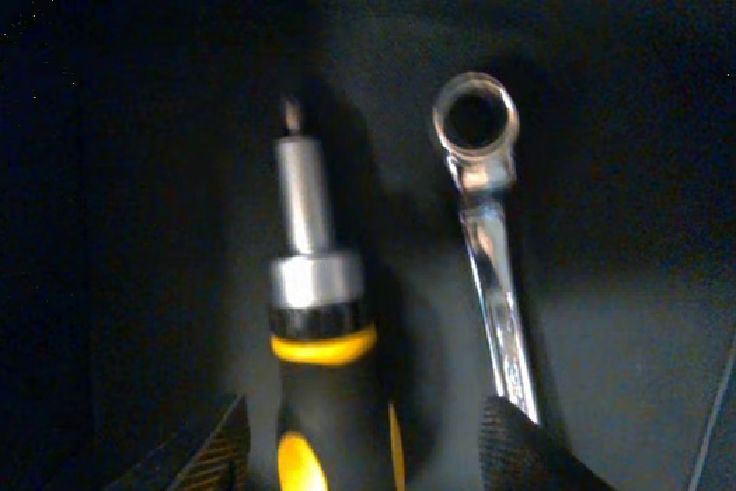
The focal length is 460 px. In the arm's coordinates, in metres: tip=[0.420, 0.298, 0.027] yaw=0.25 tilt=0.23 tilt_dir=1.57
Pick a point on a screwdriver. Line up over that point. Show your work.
Screwdriver: pixel (325, 365)
Spot straight below the gripper: (361, 407)
Gap right in the picture ≈ -0.008 m
Gap up in the picture ≈ 0.010 m
Picture right, in the arm's axes = (cos(yaw), sin(yaw)) = (cos(0.25), sin(0.25)) = (0.969, 0.247)
Picture up, in the arm's axes = (-sin(yaw), cos(yaw)) = (-0.247, 0.969)
Move = gap right * picture right + gap up * picture up = -0.008 * (0.969, 0.247) + 0.010 * (-0.247, 0.969) = (-0.010, 0.008) m
Target = tip + move = (0.420, 0.298) + (-0.010, 0.008) = (0.410, 0.306) m
Distance to move = sqrt((-0.010)^2 + 0.008^2) = 0.013 m
Lined up already (within 0.02 m)? 0.013 < 0.02, so yes
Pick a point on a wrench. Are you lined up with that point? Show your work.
Wrench: pixel (494, 267)
Spot straight below the gripper: (361, 407)
Gap right in the picture ≈ 0.034 m
Gap up in the picture ≈ 0.027 m
Picture right, in the arm's axes = (cos(yaw), sin(yaw)) = (cos(0.25), sin(0.25)) = (0.969, 0.247)
Picture up, in the arm's axes = (-sin(yaw), cos(yaw)) = (-0.247, 0.969)
Move = gap right * picture right + gap up * picture up = 0.034 * (0.969, 0.247) + 0.027 * (-0.247, 0.969) = (0.026, 0.035) m
Target = tip + move = (0.420, 0.298) + (0.026, 0.035) = (0.446, 0.333) m
Distance to move = sqrt(0.026^2 + 0.035^2) = 0.044 m
Lined up (within 0.02 m)? 0.044 >= 0.02, so no
